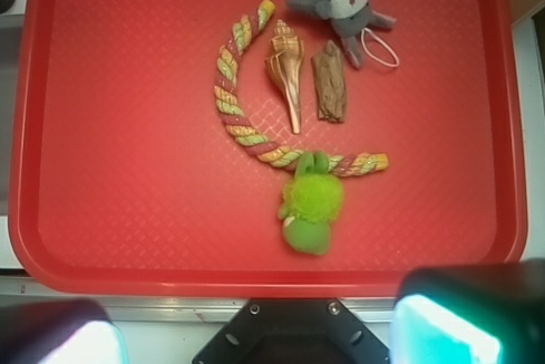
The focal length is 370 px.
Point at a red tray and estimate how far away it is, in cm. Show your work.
Location: (125, 222)
Endpoints: (16, 115), (518, 115)
Span in the image = 518 - 16 = 502 px
True span ≈ 41.2 cm
Distance = focal length * true span / span in the image = 370 * 41.2 / 502 = 30.4 cm
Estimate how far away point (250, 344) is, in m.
0.269
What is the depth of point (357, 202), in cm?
29.4
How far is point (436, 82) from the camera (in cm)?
30.5
